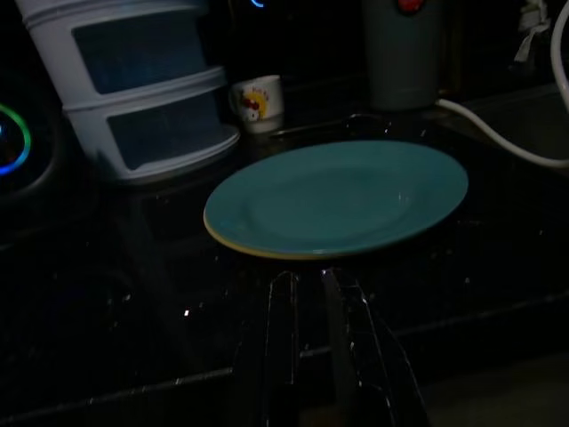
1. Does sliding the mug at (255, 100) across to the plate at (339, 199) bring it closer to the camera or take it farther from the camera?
closer
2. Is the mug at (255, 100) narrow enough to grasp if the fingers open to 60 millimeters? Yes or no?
no
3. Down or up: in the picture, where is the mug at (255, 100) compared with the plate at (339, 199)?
up
